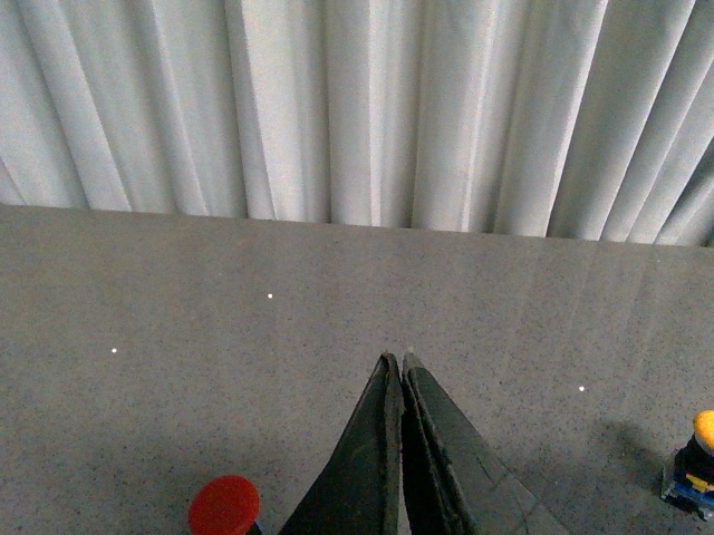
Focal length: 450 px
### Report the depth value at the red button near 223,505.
22.8 cm

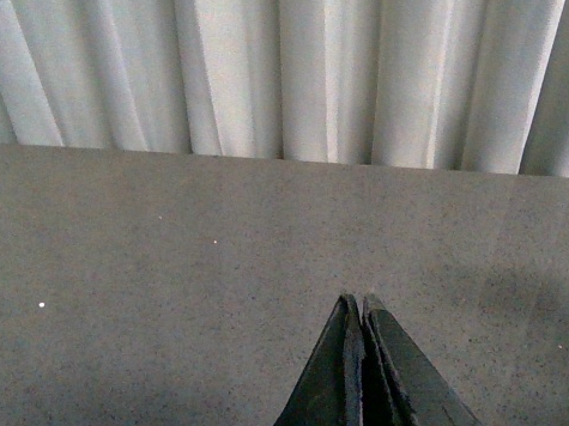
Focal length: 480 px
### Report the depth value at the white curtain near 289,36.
58.6 cm

